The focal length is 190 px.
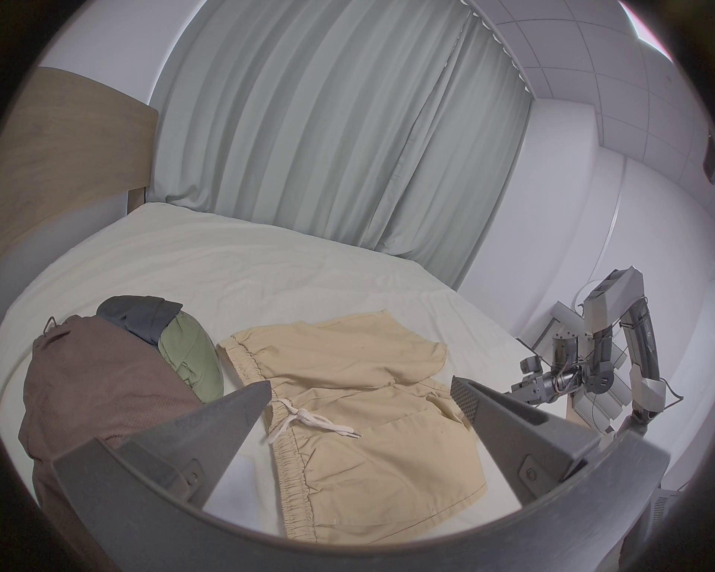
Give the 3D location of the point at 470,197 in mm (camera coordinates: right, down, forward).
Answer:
(1042, -825, 1531)

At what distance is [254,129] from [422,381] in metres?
1.252

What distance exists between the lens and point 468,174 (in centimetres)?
139.0

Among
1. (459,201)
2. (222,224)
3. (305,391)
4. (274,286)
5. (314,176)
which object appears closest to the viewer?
(305,391)

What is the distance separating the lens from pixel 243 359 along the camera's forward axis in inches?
9.27

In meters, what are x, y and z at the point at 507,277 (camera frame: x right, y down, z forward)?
(1.614, -0.104, 1.755)

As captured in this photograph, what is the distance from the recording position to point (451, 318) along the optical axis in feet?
2.569

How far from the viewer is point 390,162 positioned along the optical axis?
114.5 cm

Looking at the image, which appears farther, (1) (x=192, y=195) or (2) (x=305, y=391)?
(1) (x=192, y=195)

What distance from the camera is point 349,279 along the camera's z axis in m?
0.741

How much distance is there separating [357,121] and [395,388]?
1293 mm

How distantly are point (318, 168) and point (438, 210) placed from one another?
101.5 cm

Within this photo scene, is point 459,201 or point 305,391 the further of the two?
point 459,201

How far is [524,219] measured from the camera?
61.90 inches

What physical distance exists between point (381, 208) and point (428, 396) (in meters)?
1.199

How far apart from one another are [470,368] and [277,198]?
46.76 inches

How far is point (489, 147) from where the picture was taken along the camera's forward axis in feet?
4.256

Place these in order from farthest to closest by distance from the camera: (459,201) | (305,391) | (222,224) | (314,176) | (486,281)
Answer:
(486,281), (459,201), (314,176), (222,224), (305,391)

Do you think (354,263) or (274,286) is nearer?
(274,286)

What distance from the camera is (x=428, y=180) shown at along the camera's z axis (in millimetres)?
1283

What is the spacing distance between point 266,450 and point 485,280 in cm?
232.4

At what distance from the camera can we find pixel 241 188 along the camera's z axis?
0.882 m

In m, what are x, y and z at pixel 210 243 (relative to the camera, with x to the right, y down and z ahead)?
(-0.493, -0.145, 0.545)
